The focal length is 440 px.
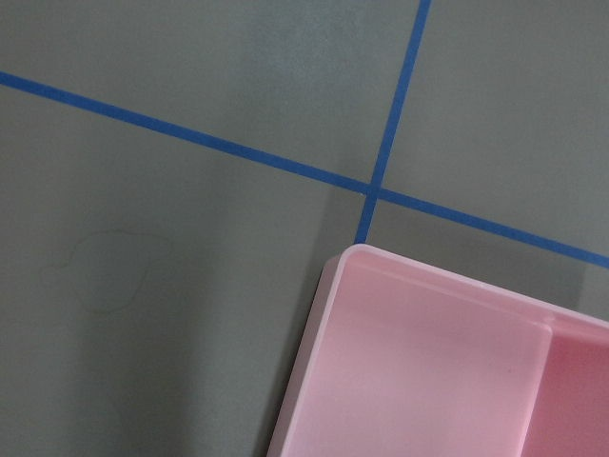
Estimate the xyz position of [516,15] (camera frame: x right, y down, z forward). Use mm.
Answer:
(199, -200, 415)

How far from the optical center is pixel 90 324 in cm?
36.2

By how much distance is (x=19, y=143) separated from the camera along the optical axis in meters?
0.360

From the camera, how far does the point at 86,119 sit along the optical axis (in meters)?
0.367

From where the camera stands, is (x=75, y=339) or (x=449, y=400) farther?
(x=449, y=400)

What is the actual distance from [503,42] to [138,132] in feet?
1.126

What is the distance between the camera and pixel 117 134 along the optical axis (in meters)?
0.369

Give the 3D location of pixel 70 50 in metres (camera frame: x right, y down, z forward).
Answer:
(-0.196, -0.147, 0.367)

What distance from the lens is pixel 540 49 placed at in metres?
0.417

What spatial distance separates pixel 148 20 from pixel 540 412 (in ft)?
1.599

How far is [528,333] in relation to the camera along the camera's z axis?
404 millimetres

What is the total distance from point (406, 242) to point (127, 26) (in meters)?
0.305

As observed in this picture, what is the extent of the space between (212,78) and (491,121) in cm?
25.6

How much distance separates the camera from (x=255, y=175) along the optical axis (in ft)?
1.251

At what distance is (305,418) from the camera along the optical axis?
37.7cm

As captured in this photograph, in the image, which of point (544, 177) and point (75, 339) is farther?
point (544, 177)

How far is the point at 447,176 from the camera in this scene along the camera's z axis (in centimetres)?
40.2

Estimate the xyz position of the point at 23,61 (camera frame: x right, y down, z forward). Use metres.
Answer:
(-0.234, -0.137, 0.362)

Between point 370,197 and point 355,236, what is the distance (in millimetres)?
38

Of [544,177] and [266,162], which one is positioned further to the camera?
[544,177]

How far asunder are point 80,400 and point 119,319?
0.072m
